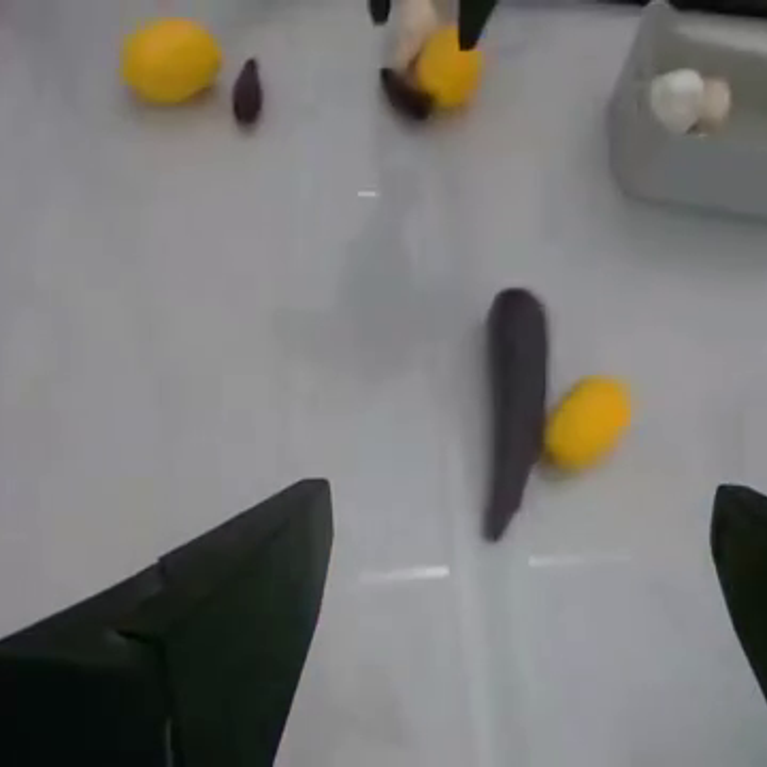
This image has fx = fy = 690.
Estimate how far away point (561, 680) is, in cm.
39.7
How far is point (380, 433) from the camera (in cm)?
43.4
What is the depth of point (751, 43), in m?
0.666
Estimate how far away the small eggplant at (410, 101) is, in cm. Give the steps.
True size ~ 4.8 cm
Opposite edges: (381, 80), (429, 115)
Size in pixels = sqrt((429 - 381)**2 + (115 - 80)**2) = 59 px
Depth = focal length * true size / size in pixels = 690 * 4.8 / 59 = 56.1 cm
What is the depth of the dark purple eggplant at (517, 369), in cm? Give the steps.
True size ~ 14.5 cm
Opposite edges: (514, 515), (519, 289)
Size in pixels = sqrt((519 - 514)**2 + (515 - 289)**2) = 226 px
Depth = focal length * true size / size in pixels = 690 * 14.5 / 226 = 44.3 cm
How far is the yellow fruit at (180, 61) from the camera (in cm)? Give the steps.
True size ~ 6.2 cm
Opposite edges: (124, 61), (220, 61)
Size in pixels = 220 - 124 = 96 px
Depth = focal length * true size / size in pixels = 690 * 6.2 / 96 = 44.6 cm
